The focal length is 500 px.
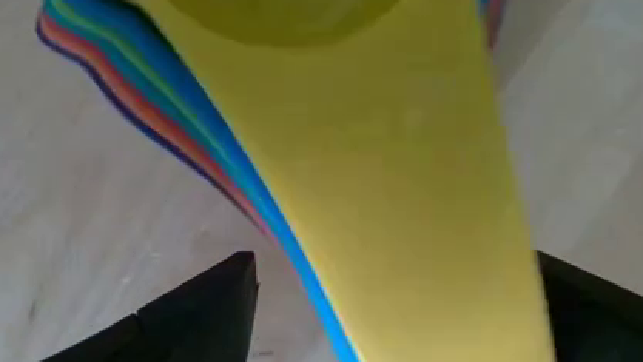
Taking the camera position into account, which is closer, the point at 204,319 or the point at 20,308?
the point at 204,319

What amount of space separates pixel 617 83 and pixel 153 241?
0.15 m

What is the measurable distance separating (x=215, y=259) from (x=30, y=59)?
0.259ft

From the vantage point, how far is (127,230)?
0.15 metres

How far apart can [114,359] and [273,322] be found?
0.298 feet

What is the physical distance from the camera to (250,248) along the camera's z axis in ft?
0.49

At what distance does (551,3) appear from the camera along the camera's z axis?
0.15 meters

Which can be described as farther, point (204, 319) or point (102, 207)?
point (102, 207)

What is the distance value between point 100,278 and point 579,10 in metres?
0.17

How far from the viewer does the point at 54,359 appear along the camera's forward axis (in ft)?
0.20

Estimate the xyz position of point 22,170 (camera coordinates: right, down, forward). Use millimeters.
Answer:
(-86, -3, 146)

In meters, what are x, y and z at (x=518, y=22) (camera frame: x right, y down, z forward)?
(0.062, -0.050, 0.154)

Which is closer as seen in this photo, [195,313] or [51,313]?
[195,313]

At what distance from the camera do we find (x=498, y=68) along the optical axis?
154 mm

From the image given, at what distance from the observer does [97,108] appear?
5.78 inches

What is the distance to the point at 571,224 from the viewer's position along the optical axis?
15.4cm

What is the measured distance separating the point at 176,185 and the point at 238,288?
67mm

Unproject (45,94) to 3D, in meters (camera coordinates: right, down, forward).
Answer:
(-0.080, -0.025, 0.146)

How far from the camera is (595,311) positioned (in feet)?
0.25

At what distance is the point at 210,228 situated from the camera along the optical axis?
14.8 cm

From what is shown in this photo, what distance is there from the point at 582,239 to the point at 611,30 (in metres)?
0.07
